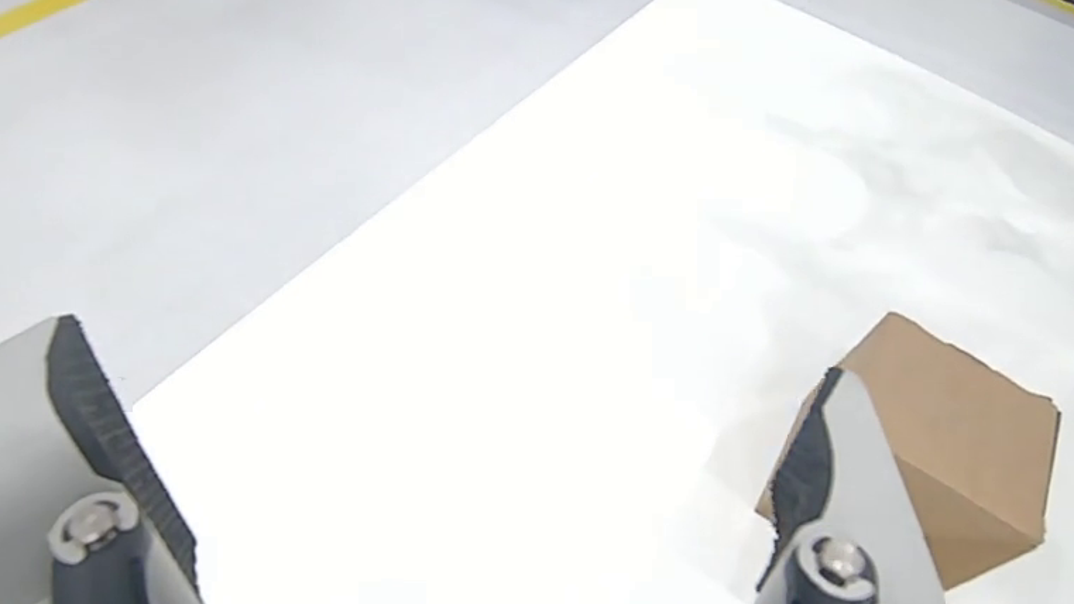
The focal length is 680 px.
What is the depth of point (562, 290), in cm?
39.3
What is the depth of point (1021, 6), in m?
2.264
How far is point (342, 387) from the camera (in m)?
0.333
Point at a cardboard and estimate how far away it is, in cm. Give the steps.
Position in the image: (971, 439)
Edge pixels: (919, 325), (1026, 552)
Span in pixels = sqrt((1026 - 919)^2 + (552 - 325)^2) = 251 px
True span ≈ 10.3 cm
Distance from the camera = focal length * true span / span in pixels = 680 * 10.3 / 251 = 27.9 cm
